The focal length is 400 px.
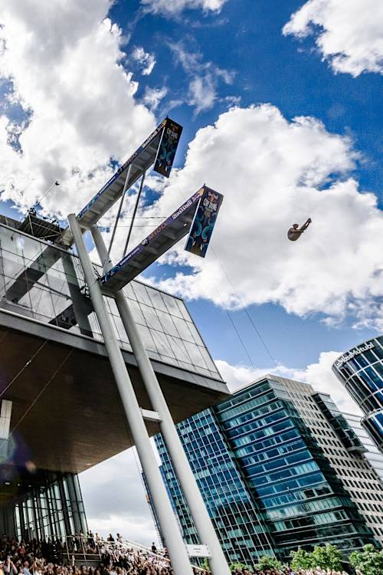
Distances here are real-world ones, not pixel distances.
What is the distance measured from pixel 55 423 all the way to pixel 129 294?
29.8 feet

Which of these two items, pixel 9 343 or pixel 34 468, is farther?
pixel 34 468

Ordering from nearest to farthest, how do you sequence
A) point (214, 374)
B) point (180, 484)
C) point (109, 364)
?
1. point (180, 484)
2. point (109, 364)
3. point (214, 374)

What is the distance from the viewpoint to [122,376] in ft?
58.7

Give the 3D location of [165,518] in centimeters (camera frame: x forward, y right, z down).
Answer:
(1554, -100, 897)

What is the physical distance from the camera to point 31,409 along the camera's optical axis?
22.1 metres

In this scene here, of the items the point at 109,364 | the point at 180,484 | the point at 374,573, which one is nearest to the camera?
the point at 180,484

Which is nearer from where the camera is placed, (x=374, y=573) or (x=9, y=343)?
(x=9, y=343)

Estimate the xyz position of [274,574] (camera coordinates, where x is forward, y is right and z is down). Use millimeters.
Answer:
(21812, 4531, 15641)

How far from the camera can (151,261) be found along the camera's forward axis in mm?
20516

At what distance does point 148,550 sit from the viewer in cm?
2400

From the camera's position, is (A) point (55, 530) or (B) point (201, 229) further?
(A) point (55, 530)

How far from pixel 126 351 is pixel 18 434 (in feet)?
32.2

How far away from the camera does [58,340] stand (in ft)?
59.0

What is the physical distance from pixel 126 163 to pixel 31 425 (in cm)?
1631

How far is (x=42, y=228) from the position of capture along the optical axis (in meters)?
24.7

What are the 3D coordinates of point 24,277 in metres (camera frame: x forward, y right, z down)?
(19.03, -7.93, -0.49)

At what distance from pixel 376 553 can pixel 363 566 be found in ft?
11.4

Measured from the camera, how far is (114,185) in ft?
75.3

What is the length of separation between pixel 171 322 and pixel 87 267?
783 cm

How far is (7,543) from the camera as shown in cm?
2225

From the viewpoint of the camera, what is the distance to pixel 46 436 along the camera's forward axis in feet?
84.6

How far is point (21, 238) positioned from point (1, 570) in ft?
46.3
